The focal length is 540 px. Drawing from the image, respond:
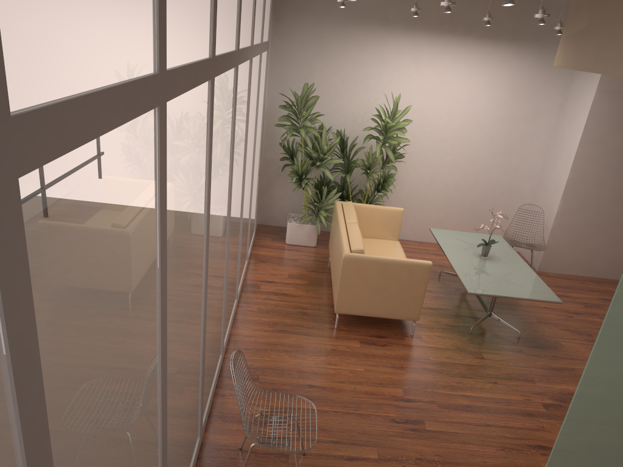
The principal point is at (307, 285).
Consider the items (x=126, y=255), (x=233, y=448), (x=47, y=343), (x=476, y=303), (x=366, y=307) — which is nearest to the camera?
(x=47, y=343)

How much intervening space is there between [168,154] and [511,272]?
15.4 ft

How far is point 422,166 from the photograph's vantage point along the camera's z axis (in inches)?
298

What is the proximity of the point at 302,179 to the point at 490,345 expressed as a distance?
10.2 ft

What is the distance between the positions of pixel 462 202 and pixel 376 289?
3.25m

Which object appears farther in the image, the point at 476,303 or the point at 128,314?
the point at 476,303

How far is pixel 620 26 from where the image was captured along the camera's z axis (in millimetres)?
3134

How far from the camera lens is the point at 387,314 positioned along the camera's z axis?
5.33 meters

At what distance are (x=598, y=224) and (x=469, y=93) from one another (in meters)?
2.46

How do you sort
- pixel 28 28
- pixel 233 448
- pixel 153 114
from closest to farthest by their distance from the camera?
1. pixel 28 28
2. pixel 153 114
3. pixel 233 448

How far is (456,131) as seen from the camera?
7348 mm

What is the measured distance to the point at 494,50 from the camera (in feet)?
22.7

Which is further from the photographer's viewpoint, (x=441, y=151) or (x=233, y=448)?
(x=441, y=151)

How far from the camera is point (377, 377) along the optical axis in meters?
4.69

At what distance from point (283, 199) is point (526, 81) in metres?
3.60

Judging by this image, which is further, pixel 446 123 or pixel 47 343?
pixel 446 123

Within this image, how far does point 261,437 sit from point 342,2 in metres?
4.88

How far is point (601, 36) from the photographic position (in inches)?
131

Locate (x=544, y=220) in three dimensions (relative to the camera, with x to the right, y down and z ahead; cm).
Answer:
(327, -90, 742)

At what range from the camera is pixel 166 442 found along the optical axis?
2.42m

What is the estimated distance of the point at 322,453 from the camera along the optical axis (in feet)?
12.4

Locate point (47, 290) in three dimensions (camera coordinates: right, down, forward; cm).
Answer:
(-51, 1, 105)

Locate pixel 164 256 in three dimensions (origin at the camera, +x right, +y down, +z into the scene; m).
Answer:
(-0.53, -0.11, 2.01)
